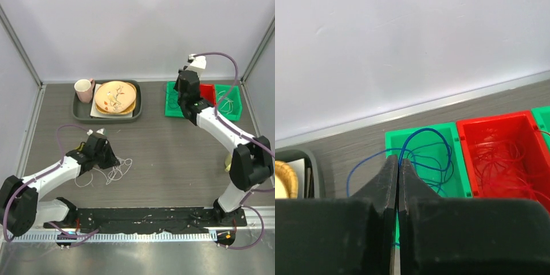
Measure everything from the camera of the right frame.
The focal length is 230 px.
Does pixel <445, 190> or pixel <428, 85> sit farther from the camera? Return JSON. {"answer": "pixel <428, 85>"}
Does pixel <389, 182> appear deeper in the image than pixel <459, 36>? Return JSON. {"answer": false}
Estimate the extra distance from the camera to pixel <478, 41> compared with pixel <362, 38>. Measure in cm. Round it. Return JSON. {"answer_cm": 5}
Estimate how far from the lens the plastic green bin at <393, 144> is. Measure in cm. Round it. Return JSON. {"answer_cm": 38}
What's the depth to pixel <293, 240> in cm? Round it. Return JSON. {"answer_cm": 3}
